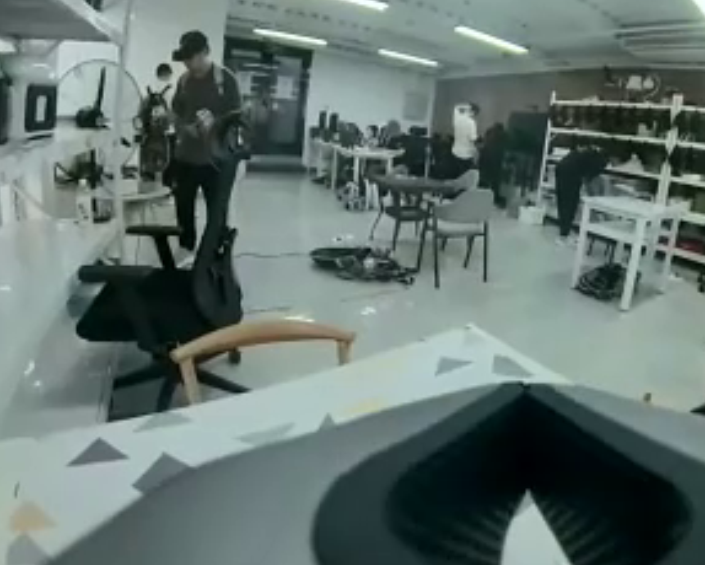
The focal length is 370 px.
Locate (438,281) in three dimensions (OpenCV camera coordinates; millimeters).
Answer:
(609, 1, 2722)

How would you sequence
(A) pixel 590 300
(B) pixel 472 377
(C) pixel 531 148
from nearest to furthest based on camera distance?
(B) pixel 472 377 → (A) pixel 590 300 → (C) pixel 531 148

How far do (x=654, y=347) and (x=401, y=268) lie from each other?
1877 mm

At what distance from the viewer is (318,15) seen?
4.926 metres

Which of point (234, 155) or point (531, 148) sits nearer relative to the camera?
point (234, 155)

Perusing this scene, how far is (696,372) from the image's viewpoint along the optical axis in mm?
1495

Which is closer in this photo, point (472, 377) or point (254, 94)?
point (472, 377)

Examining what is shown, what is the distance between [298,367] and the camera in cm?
193.7

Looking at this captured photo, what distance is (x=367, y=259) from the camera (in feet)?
9.555

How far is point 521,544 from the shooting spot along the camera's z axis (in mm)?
323

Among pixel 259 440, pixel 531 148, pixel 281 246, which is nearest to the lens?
pixel 259 440

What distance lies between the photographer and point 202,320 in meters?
1.390

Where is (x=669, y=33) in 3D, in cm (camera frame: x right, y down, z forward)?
(315.6, -265.2, 235.4)

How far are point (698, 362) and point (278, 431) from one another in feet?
7.601

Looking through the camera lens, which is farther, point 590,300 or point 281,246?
point 281,246

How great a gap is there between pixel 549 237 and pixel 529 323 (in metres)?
2.219

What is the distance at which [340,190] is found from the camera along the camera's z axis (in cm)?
549.3

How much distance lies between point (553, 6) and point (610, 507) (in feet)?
15.293

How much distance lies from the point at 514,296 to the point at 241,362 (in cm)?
181.7

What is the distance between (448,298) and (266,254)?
1569mm

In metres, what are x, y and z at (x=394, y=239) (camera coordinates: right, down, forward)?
(0.359, -0.378, 3.394)

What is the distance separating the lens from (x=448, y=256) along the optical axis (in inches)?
130.81

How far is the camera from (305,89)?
5.310 metres
